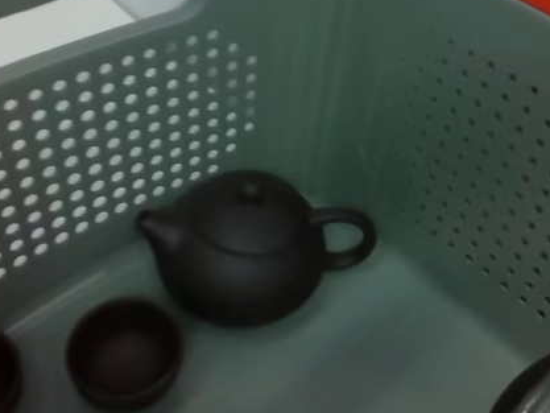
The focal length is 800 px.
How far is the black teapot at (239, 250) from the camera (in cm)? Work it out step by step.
Real span ≈ 8.2 cm
Endpoints: (167, 287), (324, 209)
Apparent span = √((324 - 167)² + (287 - 209)²) = 175 px
Depth = focal length × real span / apparent span = 800 × 8.2 / 175 = 37.5 cm
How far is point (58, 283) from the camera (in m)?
0.380
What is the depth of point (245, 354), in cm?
37.1
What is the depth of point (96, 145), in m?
0.349
